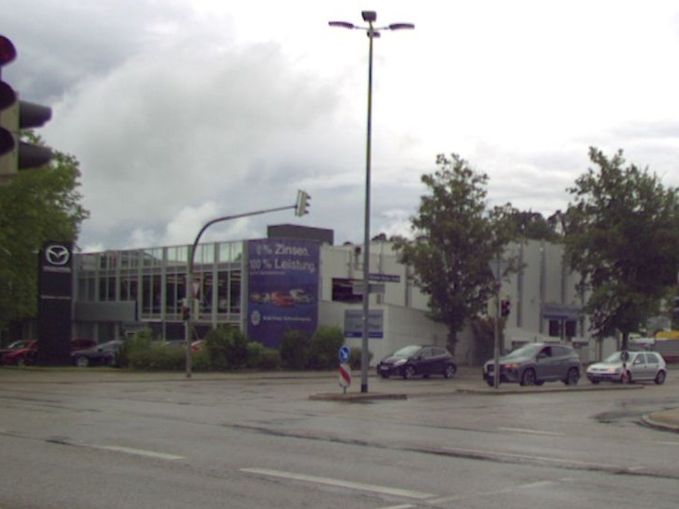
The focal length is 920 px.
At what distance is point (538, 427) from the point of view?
54.9ft

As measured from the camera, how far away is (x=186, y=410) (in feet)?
64.7

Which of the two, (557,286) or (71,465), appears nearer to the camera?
(71,465)

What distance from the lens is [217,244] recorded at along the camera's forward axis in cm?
5160

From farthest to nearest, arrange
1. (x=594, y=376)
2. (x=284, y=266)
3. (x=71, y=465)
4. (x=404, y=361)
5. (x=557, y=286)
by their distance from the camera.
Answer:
1. (x=557, y=286)
2. (x=284, y=266)
3. (x=404, y=361)
4. (x=594, y=376)
5. (x=71, y=465)

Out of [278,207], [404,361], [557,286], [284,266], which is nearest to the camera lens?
[278,207]

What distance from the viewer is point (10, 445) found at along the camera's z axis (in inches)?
517

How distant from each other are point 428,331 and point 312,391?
74.3ft

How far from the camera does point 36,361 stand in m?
46.2

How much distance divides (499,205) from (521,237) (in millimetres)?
2358

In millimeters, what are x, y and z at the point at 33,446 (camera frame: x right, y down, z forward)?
(-4095, 2542, 12951)

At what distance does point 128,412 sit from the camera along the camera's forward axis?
63.9 feet

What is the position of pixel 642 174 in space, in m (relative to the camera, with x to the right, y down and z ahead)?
(19.65, -5.10, 58.53)

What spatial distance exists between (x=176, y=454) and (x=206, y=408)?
905cm

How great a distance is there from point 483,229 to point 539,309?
43.0 ft

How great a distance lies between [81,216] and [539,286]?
28.5m

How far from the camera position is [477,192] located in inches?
1976

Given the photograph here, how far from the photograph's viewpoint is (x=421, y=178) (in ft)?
162

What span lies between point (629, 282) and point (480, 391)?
29.8 meters

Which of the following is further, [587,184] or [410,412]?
[587,184]

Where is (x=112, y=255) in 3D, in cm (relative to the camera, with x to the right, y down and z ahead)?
(-1423, 17, 6111)

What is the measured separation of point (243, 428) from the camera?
51.4ft

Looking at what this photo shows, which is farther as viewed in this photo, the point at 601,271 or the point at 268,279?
the point at 601,271
